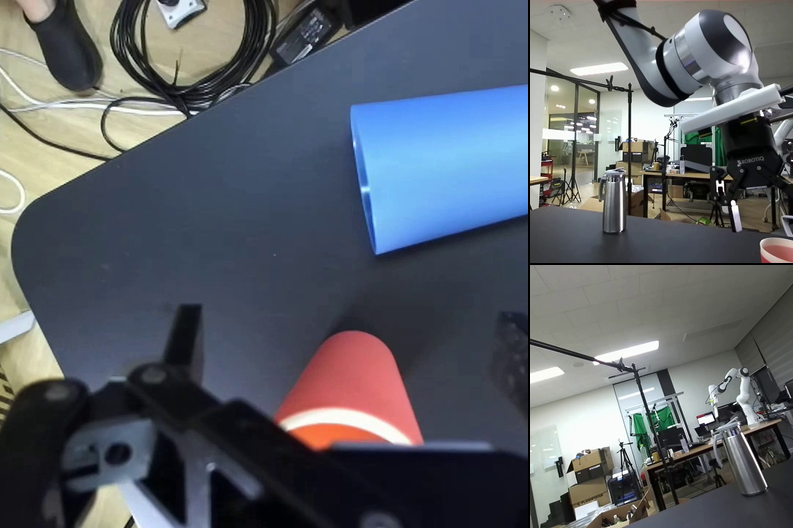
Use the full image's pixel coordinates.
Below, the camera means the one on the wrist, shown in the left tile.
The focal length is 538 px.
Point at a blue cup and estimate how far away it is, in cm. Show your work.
Pixel: (511, 162)
Edges: (507, 88), (526, 215)
Size in the image = sqrt((526 - 507)^2 + (215 - 88)^2) = 128 px
True size ≈ 7.0 cm
Depth = focal length * true size / size in the image = 538 * 7.0 / 128 = 29.4 cm
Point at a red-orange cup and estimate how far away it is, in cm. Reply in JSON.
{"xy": [349, 381], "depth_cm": 27.2}
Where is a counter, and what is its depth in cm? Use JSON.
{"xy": [217, 241], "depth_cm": 39.7}
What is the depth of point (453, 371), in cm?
37.5
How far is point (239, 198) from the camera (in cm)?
38.6
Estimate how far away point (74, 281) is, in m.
0.43
